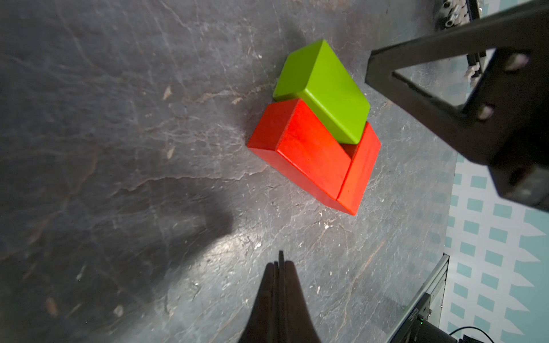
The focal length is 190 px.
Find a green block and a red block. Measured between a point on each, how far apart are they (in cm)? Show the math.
Green block: at (315, 79), depth ~ 9.9 cm
Red block: at (292, 141), depth ~ 9.4 cm
Difference across the image ~ 3.3 cm
Depth difference = 9.9 - 9.4 = 0.5 cm
Straight-line distance = sqrt(difference across the image**2 + depth difference**2) = sqrt(3.3**2 + 0.5**2) = 3.3 cm
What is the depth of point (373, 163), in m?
0.144
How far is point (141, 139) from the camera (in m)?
0.080
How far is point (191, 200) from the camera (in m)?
0.095
